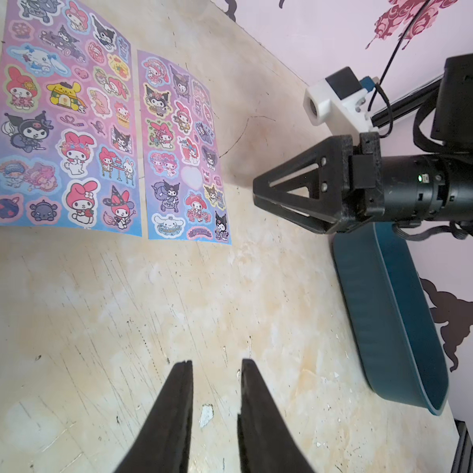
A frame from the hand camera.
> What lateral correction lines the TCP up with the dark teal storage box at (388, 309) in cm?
right: 21.8
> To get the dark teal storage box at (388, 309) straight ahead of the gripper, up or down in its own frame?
down
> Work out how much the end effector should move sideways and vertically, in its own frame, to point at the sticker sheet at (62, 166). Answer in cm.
left: 9.1, then up: 4.6
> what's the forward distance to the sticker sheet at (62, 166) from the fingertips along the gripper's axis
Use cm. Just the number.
9.7
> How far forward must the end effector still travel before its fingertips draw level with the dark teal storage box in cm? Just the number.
18.5
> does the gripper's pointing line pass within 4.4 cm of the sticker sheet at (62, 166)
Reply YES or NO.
NO
